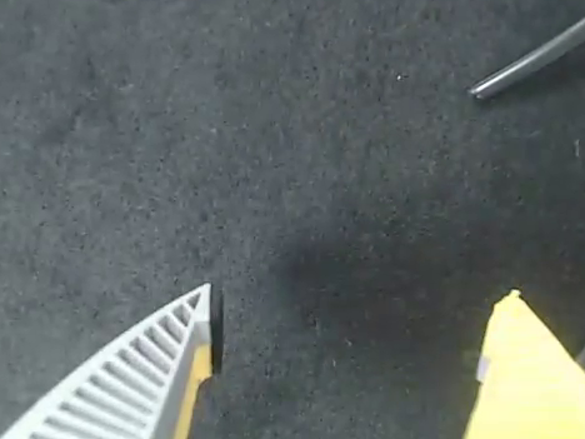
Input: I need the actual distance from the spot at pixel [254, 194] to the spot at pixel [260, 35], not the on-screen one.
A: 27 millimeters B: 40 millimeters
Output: B: 40 millimeters
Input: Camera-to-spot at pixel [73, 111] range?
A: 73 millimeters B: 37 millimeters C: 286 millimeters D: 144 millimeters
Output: D: 144 millimeters
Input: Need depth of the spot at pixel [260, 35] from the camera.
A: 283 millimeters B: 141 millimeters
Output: B: 141 millimeters
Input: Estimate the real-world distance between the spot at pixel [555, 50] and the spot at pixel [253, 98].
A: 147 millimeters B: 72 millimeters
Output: B: 72 millimeters
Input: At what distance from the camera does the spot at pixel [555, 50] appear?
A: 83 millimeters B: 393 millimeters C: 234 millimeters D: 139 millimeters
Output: D: 139 millimeters
